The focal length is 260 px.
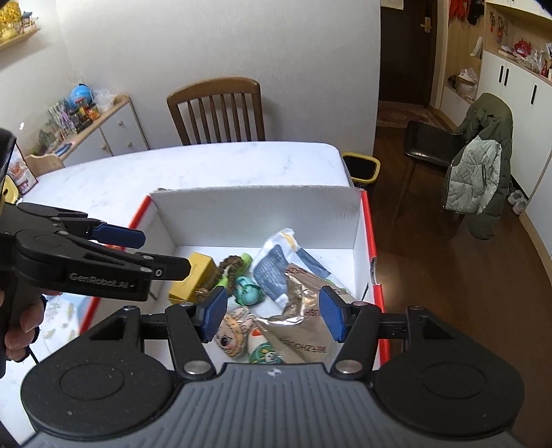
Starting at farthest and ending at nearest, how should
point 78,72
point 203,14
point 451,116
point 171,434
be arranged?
point 451,116, point 78,72, point 203,14, point 171,434

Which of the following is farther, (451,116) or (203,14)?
(451,116)

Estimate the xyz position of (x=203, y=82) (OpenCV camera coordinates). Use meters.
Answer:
(-0.309, -0.651, 0.976)

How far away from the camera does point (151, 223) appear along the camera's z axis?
32.2 cm

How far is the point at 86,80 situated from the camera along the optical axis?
38.93 inches

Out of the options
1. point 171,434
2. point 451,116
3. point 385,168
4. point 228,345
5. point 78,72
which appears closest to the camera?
point 171,434

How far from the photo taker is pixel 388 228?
1.332 m

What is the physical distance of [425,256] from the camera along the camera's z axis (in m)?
1.178

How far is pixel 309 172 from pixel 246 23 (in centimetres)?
88.4

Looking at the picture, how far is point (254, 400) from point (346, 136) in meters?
1.360

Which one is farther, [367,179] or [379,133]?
[379,133]

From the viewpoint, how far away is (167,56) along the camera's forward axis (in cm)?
95.3

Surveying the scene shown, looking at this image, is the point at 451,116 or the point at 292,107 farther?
the point at 451,116

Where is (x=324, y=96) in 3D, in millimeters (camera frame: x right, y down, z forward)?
(239, -634, 1092)

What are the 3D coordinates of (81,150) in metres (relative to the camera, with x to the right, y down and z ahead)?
(-0.813, -0.335, 0.828)

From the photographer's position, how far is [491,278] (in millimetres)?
1002

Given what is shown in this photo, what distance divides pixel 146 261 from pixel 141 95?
1360 mm

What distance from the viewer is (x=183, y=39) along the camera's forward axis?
2.937ft

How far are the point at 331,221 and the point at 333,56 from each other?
100.1 centimetres

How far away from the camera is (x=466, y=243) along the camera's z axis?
117.8 centimetres

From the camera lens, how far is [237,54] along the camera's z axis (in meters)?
0.964

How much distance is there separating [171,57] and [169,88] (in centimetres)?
17.3

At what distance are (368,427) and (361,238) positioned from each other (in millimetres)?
250
